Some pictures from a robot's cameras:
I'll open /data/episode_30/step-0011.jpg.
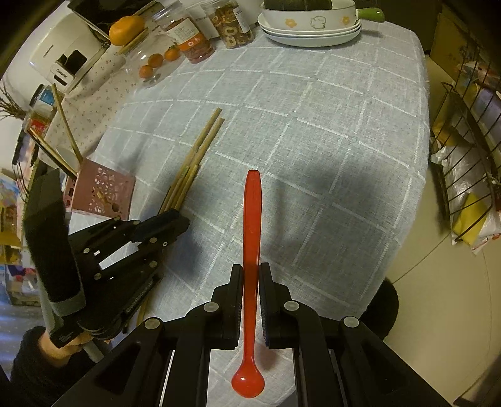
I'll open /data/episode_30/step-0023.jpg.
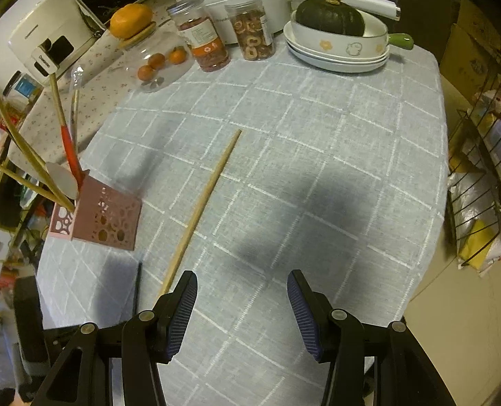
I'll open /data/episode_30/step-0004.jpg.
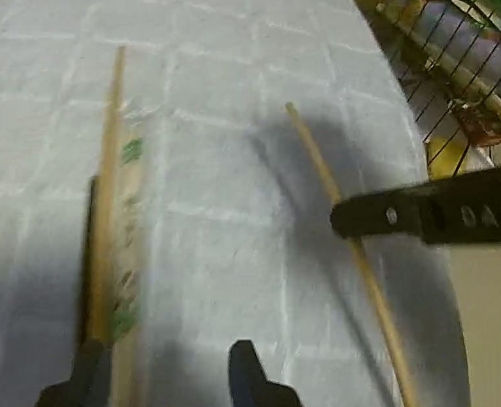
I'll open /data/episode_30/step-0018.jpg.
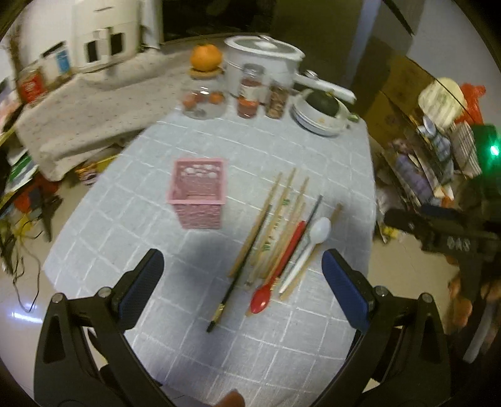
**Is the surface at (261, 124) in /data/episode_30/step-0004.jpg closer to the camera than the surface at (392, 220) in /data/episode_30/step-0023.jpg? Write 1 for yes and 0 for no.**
0

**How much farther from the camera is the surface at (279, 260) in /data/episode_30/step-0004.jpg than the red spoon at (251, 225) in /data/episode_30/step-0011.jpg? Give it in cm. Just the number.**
10.2

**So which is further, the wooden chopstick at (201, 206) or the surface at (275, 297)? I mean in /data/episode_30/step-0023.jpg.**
wooden chopstick at (201, 206)

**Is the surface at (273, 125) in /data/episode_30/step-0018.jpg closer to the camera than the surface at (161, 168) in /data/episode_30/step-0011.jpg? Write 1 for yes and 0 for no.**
0

